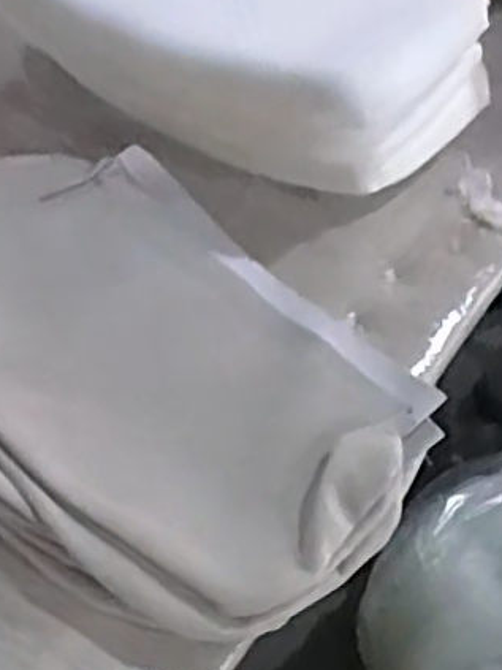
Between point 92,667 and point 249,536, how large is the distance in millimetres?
130

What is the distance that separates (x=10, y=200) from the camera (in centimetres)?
80.2

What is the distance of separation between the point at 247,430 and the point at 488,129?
1.478 ft

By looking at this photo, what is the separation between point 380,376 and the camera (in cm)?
71.6

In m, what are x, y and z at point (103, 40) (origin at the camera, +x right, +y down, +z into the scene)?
(-0.123, -0.244, 0.843)

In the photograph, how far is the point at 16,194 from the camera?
80.9 cm

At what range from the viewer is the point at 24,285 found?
0.75 meters

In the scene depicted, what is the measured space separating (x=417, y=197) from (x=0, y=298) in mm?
398

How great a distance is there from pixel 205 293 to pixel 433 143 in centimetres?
26.9

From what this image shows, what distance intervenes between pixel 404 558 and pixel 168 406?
59.2 centimetres

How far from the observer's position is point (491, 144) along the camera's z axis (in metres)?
0.95

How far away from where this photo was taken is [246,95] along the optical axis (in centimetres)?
80.5

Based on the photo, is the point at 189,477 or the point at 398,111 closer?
the point at 189,477

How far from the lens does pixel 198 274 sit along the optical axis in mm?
773

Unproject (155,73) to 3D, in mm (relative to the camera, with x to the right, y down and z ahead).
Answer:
(-80, -218, 842)

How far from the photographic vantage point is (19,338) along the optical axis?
0.72 m

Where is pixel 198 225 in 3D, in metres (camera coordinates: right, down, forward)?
(-0.043, -0.088, 0.807)

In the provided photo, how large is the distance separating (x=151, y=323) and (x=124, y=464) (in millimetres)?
128

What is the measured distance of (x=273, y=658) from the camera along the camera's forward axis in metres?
1.42
